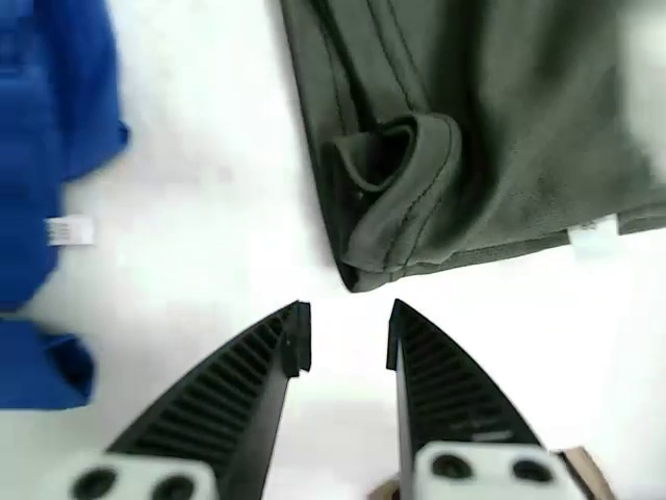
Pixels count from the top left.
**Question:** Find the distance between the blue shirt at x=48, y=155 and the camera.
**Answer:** roughly 14.0cm

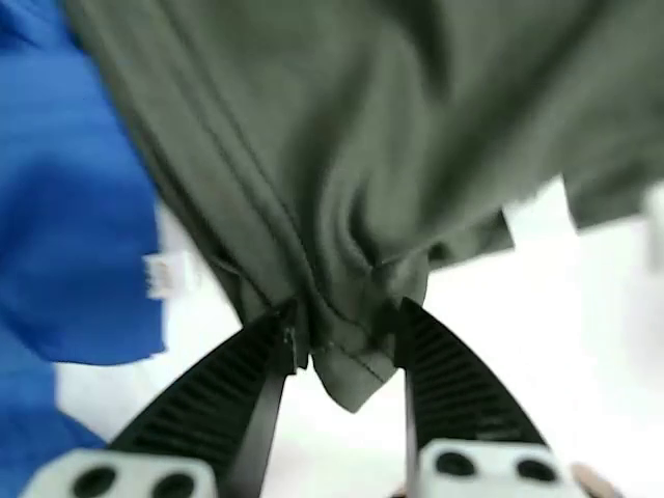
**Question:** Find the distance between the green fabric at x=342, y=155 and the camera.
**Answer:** roughly 12.6cm

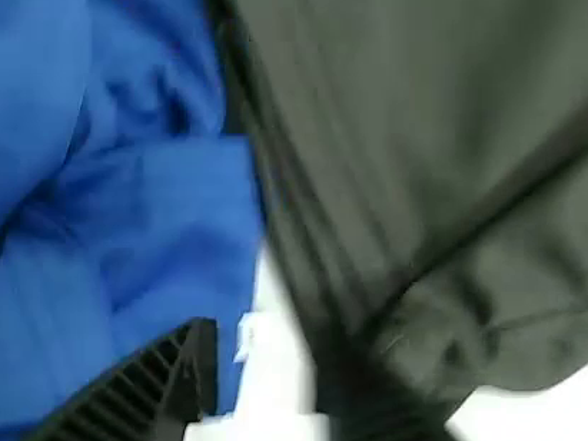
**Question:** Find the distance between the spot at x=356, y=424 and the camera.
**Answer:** roughly 10.0cm

